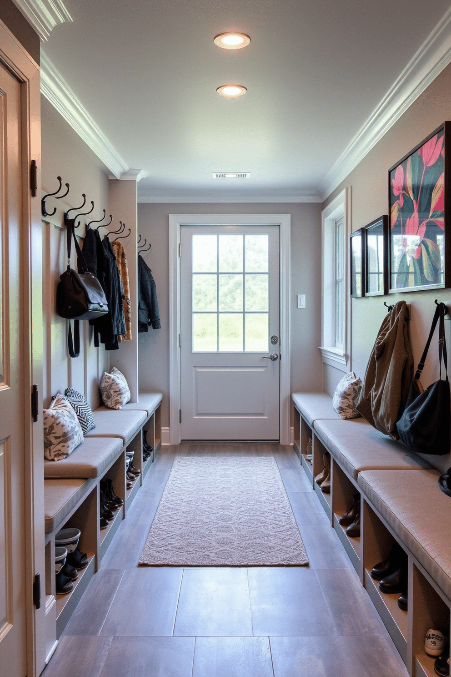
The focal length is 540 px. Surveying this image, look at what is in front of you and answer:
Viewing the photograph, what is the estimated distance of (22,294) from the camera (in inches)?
69.0

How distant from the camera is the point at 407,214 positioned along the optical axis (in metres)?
2.72

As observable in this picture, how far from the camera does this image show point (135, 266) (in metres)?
4.34

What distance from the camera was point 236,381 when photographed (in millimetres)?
5117

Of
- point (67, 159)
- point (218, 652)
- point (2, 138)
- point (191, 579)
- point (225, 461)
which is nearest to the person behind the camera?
point (2, 138)

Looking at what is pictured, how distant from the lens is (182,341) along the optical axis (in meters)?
5.13

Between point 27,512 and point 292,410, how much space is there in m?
3.60

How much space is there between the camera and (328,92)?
2.78 m

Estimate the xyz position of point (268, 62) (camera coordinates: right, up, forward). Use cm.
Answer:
(19, 126, 244)

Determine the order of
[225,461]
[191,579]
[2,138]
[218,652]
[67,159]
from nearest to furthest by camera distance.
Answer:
[2,138], [218,652], [191,579], [67,159], [225,461]

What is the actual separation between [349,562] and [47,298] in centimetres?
207

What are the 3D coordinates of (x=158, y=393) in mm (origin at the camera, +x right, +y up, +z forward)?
(-620, -514, 4984)

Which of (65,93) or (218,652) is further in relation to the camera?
(65,93)

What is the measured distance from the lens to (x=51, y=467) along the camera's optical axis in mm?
2459

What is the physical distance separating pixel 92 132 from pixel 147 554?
8.22 feet

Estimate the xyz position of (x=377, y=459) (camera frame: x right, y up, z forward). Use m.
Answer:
(0.72, -0.58, 2.55)

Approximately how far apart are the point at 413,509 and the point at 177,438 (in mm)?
3434

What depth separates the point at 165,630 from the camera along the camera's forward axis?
2104 millimetres

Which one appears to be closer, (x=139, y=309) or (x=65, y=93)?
(x=65, y=93)

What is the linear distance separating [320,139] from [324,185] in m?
1.23

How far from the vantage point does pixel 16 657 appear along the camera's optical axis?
66.6 inches

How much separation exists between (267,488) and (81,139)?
2.65 meters

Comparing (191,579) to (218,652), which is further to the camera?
(191,579)
